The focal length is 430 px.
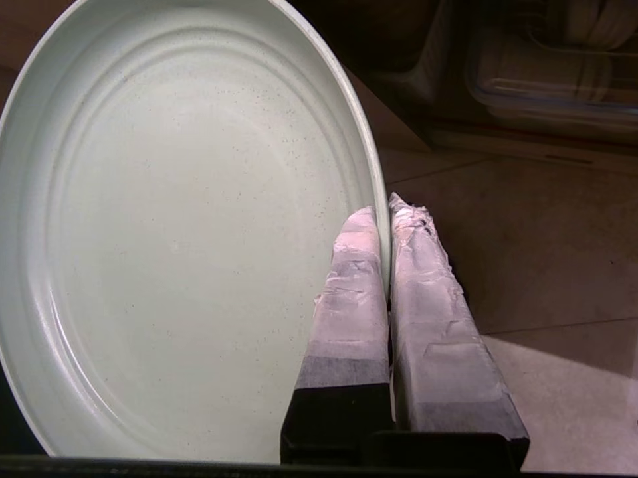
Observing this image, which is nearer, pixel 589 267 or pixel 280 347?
pixel 280 347

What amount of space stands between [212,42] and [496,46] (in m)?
0.455

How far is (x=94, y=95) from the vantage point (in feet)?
0.626

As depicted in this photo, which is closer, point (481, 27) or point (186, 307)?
point (186, 307)

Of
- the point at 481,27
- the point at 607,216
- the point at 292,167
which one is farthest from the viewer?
the point at 607,216

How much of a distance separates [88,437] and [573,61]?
22.21 inches

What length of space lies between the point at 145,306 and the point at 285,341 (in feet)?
0.224

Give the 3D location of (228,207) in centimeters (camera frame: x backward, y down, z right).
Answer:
(-17.7, -1.3, -3.6)

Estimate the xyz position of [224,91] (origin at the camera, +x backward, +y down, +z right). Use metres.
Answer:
(-0.172, -0.058, -0.037)

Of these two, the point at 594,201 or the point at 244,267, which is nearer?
the point at 244,267

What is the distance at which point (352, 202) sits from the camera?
15.2 cm

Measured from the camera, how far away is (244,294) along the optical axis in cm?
17.5

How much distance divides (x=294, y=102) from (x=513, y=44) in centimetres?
45.8

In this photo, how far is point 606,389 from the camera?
2.202 feet

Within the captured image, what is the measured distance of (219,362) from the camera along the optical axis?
178 mm

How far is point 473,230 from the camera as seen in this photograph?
797 millimetres

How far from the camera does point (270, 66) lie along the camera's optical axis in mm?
161

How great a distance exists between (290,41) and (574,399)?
78.2 centimetres

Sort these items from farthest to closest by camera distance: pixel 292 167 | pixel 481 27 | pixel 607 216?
pixel 607 216
pixel 481 27
pixel 292 167

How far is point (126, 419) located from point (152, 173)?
0.351 ft

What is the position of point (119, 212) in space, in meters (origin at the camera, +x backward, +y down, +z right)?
(-0.196, -0.012, -0.088)

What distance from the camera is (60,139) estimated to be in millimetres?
198

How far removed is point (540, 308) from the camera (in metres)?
0.740
